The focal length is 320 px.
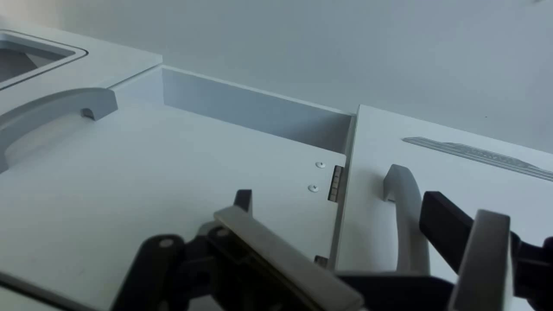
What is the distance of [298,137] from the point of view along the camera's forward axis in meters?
0.36

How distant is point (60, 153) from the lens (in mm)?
210

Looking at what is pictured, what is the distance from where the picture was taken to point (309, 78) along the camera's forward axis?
40.2cm

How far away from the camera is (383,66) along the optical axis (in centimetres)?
37.0

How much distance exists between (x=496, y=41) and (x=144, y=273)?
0.39 m

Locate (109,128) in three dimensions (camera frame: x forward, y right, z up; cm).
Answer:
(24.3, -12.9, 2.3)

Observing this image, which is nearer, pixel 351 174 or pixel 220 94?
pixel 351 174

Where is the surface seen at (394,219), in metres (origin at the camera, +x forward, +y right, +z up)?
(0.197, 0.073, -0.039)

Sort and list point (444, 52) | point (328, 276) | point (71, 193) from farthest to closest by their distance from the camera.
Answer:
point (444, 52) > point (71, 193) > point (328, 276)

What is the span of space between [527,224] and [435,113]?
19.2cm

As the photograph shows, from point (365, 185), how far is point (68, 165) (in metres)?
0.20

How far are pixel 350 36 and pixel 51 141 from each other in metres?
0.31

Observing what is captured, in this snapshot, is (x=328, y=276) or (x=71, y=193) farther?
(x=71, y=193)

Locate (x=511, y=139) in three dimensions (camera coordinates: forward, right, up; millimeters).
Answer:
(370, 273, 21)

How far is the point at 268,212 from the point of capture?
0.19 metres

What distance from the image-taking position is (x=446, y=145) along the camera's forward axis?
0.28 m

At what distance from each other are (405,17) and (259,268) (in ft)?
1.12

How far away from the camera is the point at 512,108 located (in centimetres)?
35.5

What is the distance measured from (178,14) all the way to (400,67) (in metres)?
0.29

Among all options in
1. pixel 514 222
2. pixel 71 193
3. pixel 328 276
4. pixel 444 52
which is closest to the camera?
pixel 328 276

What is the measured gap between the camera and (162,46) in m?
0.44

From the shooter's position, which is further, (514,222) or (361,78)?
(361,78)

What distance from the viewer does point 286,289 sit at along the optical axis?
0.08m
